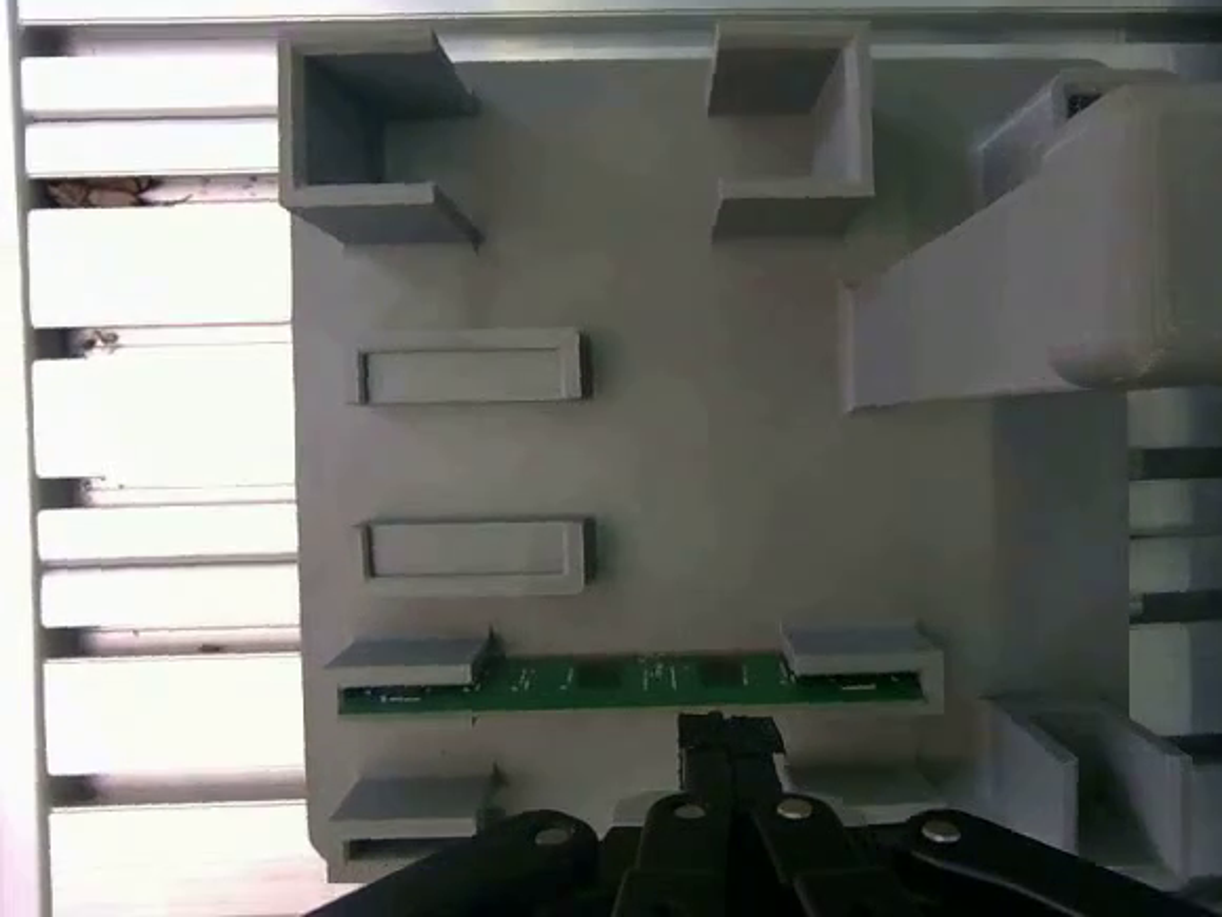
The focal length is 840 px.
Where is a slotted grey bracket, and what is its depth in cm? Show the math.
Location: (344, 89)
Edges: (381, 41), (381, 243)
Span in the image = 243 − 41 = 202 px
True span ≈ 4.6 cm
Distance from the camera = focal length × true span / span in the image = 840 × 4.6 / 202 = 19.1 cm
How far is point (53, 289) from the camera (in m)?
0.22
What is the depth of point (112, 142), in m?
0.22
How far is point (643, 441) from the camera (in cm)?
21.3
